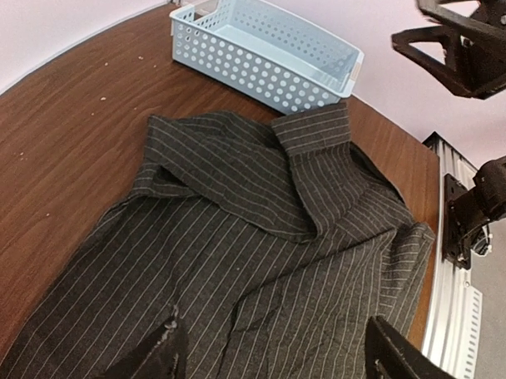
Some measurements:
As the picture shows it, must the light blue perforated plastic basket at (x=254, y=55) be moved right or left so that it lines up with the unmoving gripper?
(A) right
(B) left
A
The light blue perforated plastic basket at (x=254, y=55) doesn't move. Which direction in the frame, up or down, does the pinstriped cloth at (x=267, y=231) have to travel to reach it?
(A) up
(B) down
A
